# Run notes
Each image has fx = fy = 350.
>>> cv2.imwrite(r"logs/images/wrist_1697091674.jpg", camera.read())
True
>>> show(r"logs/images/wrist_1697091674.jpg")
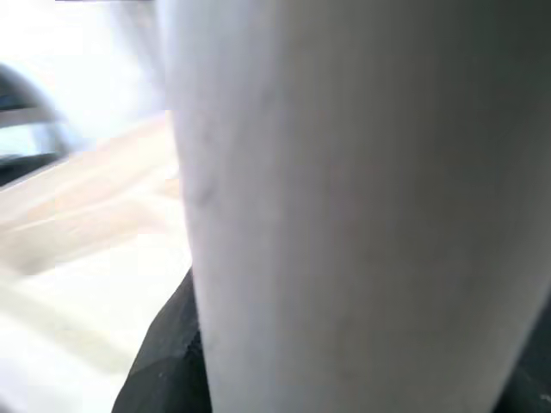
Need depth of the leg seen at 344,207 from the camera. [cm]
4.4
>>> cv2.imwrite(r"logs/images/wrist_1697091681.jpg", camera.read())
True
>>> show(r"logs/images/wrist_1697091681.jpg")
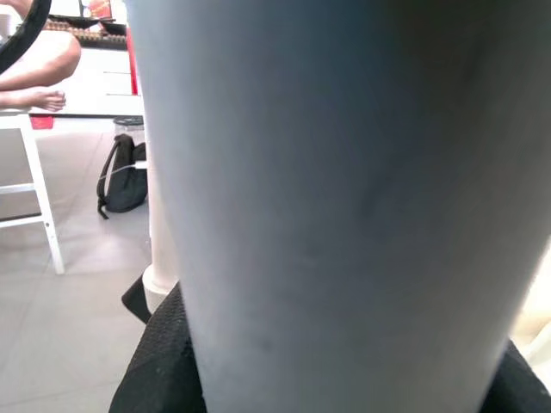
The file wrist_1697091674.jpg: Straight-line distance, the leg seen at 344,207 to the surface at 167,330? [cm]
4.4
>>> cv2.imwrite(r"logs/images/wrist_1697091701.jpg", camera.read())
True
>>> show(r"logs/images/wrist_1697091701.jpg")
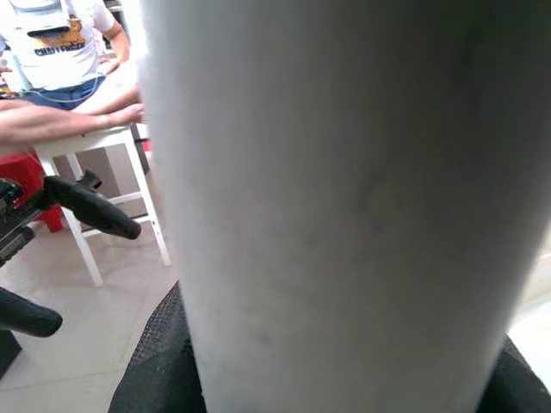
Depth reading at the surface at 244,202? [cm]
4.8
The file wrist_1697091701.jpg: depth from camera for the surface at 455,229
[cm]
4.7
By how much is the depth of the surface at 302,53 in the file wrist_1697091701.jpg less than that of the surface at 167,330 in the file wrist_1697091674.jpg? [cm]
2.6
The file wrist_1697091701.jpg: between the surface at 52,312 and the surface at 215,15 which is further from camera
surface at 52,312
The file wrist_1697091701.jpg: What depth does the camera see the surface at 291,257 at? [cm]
5.0
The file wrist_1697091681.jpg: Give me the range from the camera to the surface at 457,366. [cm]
6.0
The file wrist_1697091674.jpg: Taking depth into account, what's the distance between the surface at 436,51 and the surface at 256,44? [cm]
2.0
